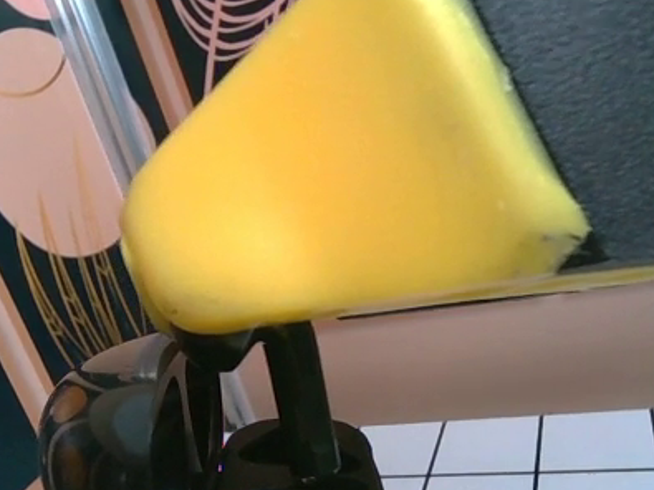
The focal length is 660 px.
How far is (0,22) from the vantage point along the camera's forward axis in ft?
2.225

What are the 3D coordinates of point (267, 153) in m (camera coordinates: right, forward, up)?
(-0.005, 0.058, 0.008)

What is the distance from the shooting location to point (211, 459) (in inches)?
3.01

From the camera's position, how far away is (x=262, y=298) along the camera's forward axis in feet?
0.192

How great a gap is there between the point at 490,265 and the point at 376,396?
2.549ft

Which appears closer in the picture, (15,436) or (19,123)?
(15,436)

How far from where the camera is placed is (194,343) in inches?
2.57

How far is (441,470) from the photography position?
2.050ft

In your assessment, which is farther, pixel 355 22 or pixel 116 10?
pixel 116 10

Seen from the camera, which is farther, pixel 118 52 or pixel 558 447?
pixel 118 52

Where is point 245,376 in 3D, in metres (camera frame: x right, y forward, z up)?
(-0.111, 0.878, -0.180)

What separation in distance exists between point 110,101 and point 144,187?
2.513 ft

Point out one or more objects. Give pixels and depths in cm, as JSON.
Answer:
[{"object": "black earbud", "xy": [303, 393], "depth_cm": 7.3}, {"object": "lid", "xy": [105, 467], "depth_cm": 5.7}]

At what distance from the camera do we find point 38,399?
62.5cm

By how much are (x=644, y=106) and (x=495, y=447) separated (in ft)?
2.066

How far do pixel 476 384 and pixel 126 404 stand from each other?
73.7 cm

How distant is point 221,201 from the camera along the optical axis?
58 millimetres

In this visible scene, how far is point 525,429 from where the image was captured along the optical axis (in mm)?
650
